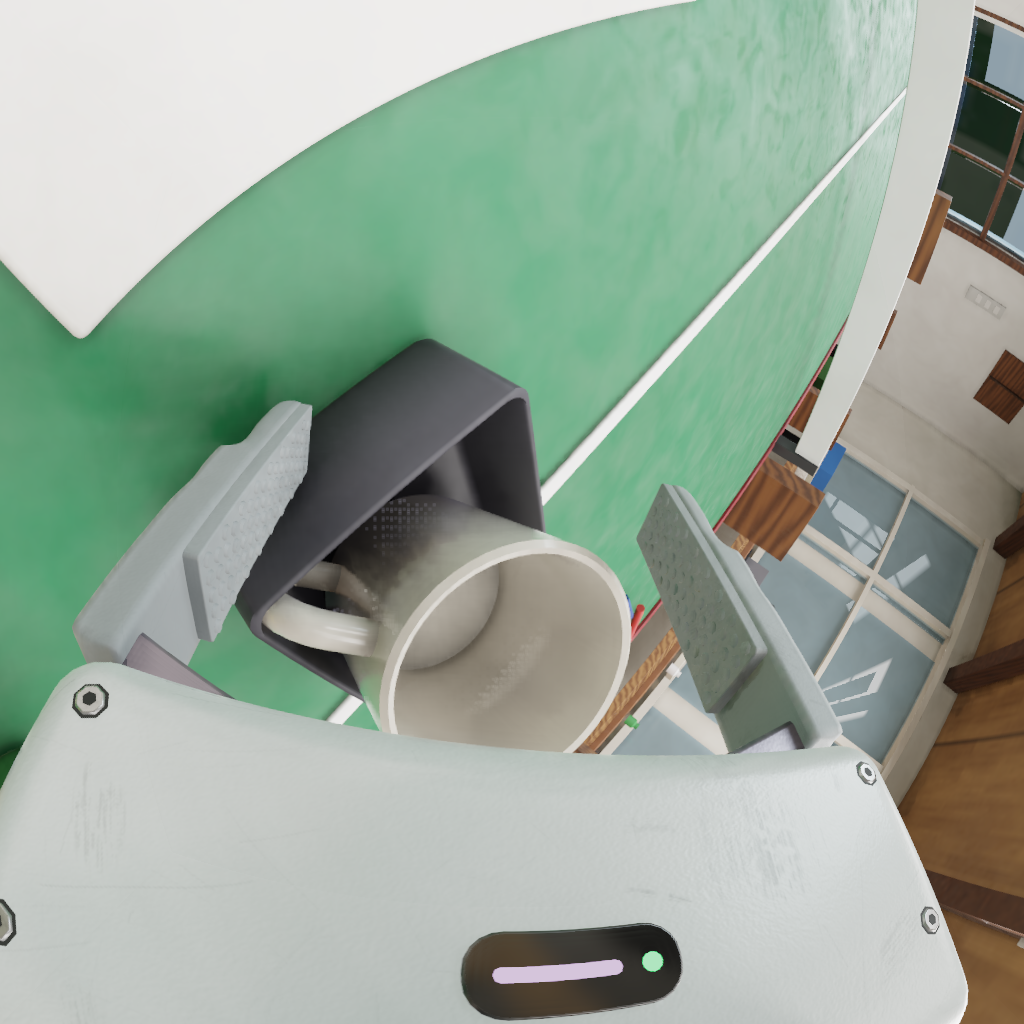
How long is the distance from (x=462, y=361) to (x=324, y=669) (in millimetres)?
114

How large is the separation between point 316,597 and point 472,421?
11.5cm

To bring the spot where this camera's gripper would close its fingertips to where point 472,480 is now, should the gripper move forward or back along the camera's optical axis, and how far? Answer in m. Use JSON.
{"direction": "forward", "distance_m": 0.097}

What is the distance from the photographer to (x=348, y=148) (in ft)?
0.361

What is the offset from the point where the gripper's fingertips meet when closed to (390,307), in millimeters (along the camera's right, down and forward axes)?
(-33, -58, 11)

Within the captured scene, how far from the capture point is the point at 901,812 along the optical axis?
272.3 centimetres

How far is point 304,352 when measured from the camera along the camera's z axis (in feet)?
0.466

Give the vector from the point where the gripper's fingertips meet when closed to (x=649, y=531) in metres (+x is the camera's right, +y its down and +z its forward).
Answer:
(0.050, 0.016, 0.005)

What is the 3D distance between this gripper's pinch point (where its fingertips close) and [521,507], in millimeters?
78

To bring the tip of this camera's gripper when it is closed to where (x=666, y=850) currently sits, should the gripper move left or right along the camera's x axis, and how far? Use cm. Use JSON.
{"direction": "right", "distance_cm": 2.3}

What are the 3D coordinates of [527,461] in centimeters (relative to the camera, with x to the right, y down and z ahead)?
(0.6, -1.9, 18.6)

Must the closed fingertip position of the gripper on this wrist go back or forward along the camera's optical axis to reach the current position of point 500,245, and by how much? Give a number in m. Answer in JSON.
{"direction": "forward", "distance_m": 0.029}

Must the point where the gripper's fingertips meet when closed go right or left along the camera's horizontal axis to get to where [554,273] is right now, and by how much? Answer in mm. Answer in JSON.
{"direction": "right", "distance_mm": 26}

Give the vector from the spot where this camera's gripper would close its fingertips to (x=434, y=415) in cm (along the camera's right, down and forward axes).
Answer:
(-1.6, -1.9, 0.2)

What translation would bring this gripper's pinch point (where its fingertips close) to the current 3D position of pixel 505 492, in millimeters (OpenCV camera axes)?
(5, 2, 78)

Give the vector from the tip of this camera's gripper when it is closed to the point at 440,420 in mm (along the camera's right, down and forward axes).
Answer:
(-14, -17, 1)

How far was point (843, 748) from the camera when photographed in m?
0.057

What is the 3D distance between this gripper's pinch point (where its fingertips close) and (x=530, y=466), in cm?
4.4

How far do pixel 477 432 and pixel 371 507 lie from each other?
0.259 feet

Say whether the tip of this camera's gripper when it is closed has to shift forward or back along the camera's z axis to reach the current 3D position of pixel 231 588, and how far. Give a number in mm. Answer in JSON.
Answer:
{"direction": "back", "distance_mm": 57}
